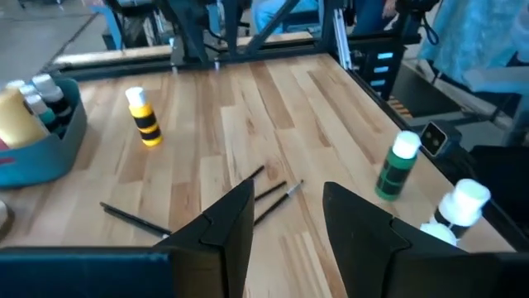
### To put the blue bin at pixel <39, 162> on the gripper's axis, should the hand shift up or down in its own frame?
down

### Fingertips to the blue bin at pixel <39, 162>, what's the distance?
43.1 cm

